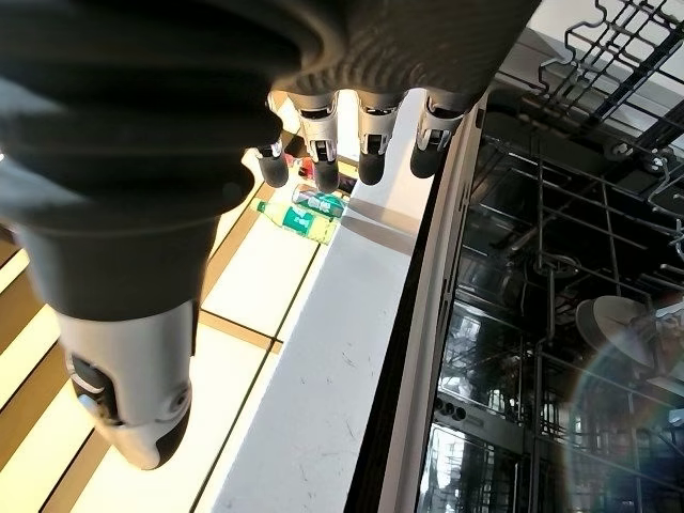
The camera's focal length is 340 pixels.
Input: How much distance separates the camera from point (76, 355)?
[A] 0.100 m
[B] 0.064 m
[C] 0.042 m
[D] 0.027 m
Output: [B]
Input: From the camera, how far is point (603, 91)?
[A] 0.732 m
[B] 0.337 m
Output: [B]
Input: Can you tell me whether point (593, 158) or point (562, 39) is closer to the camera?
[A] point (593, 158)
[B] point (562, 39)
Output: [B]
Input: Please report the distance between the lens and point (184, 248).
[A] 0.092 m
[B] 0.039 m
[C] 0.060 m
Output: [C]
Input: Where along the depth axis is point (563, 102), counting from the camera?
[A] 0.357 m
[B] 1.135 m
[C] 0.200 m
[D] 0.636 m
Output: [A]
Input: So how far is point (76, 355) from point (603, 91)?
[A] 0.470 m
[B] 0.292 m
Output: [A]
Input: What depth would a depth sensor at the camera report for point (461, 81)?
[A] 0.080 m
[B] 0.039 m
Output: [A]
